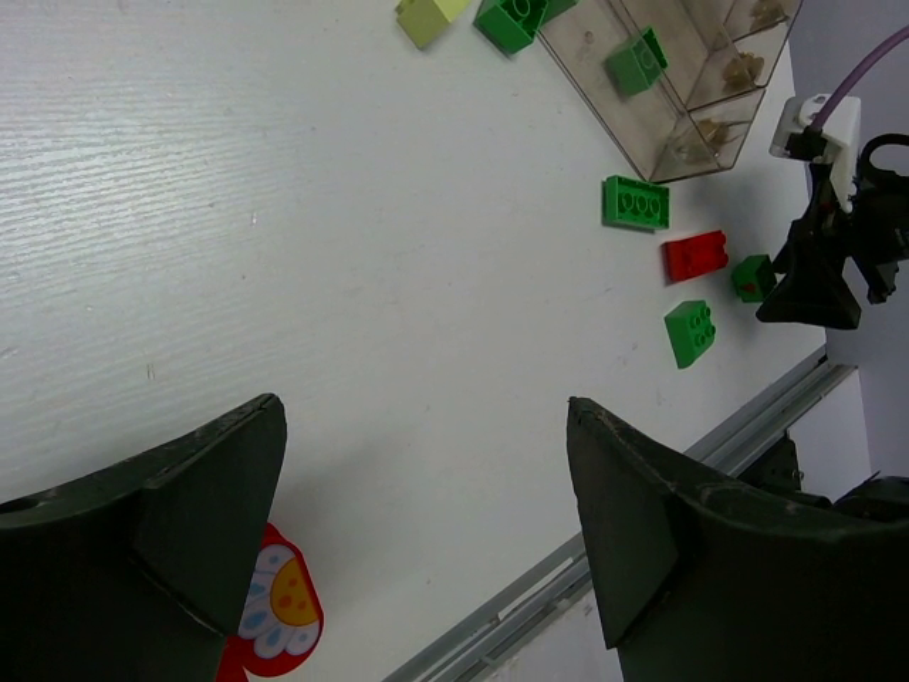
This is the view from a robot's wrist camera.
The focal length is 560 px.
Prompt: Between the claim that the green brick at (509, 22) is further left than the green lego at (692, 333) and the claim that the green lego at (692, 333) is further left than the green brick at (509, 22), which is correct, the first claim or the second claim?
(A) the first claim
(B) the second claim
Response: (A) the first claim

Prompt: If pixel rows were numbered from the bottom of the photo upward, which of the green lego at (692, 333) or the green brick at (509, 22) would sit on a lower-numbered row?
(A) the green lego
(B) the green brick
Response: (A) the green lego

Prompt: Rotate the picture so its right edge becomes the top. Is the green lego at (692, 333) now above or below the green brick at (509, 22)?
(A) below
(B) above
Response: (B) above

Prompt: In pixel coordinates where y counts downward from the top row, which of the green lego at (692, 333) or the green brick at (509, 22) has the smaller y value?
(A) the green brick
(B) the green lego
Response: (A) the green brick

